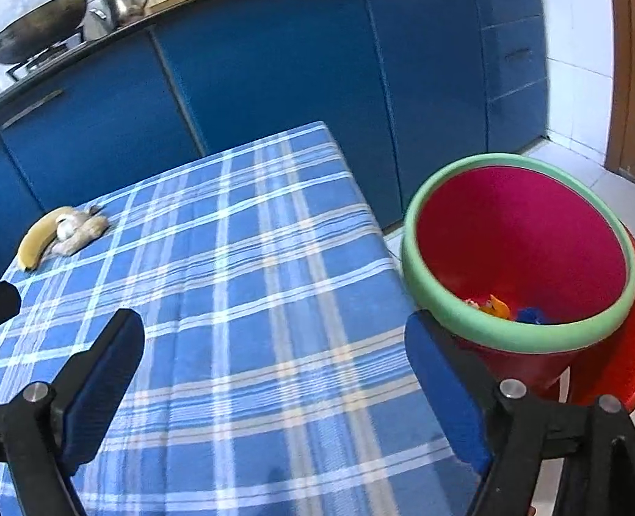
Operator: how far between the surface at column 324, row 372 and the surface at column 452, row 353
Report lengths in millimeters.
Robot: 156 millimeters
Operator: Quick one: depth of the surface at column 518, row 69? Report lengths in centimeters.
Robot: Roughly 101.5 centimeters from the viewpoint.
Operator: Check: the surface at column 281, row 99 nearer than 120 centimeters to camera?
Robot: yep
